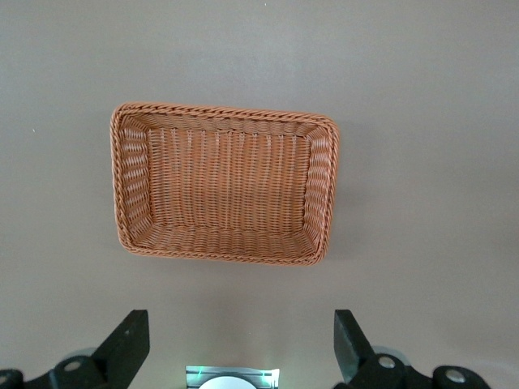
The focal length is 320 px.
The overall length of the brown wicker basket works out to thirty-four centimetres.
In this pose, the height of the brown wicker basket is six centimetres.
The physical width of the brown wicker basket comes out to twenty-four centimetres.
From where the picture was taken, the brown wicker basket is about fifty-five centimetres away.
